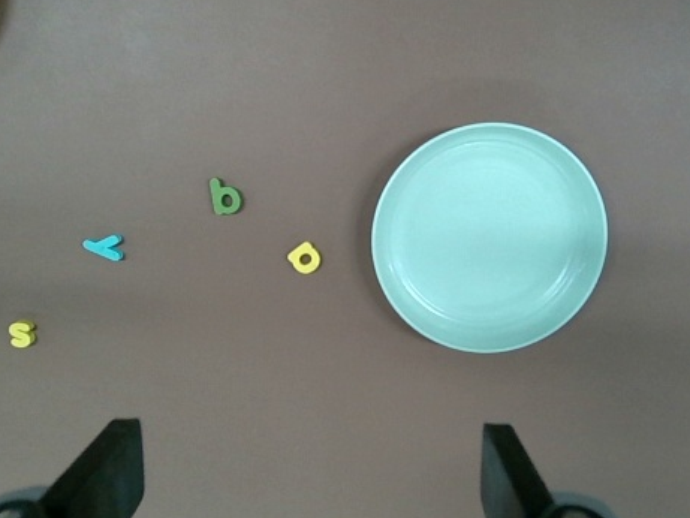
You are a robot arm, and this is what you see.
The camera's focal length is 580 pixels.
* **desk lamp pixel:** no desk lamp in this image
* **fingertip-to-mint-green plate near column 491, row 238 lateral offset:** right: 13.3 centimetres
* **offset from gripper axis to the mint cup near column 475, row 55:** not in this picture
